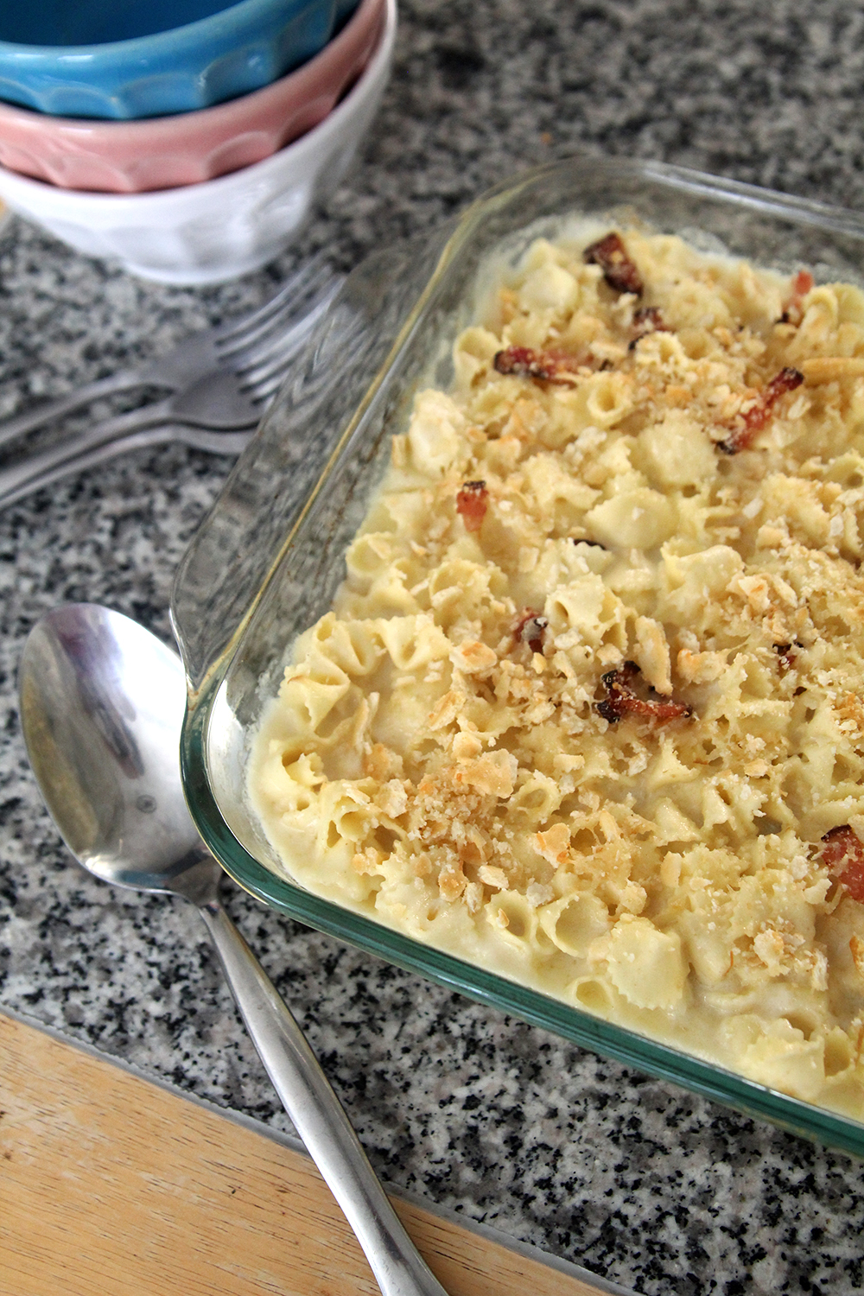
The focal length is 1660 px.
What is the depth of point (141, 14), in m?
0.472
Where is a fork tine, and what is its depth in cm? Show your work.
Pixel: (277, 308)
Endpoints: (219, 354), (329, 267)
Span in pixels = √((329 − 219)² + (354 − 267)²) = 140 px
Physical span ≈ 4.3 cm
Depth = focal length × physical span ÷ span in pixels = 1660 × 4.3 ÷ 140 = 51.0 cm
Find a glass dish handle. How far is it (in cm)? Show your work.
Pixel: (292, 451)
Endpoints: (187, 676), (447, 225)
Span in pixels = √((447 − 187)² + (676 − 225)²) = 521 px
Physical span ≈ 14.1 cm
Depth = focal length × physical span ÷ span in pixels = 1660 × 14.1 ÷ 521 = 44.9 cm
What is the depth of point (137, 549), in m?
0.481
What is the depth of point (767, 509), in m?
0.429
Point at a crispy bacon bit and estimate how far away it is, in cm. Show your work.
Pixel: (632, 700)
Endpoints: (604, 687), (690, 714)
Span in pixels = √((690 − 604)² + (714 − 687)²) = 90 px
Physical span ≈ 2.2 cm
Depth = focal length × physical span ÷ span in pixels = 1660 × 2.2 ÷ 90 = 40.6 cm
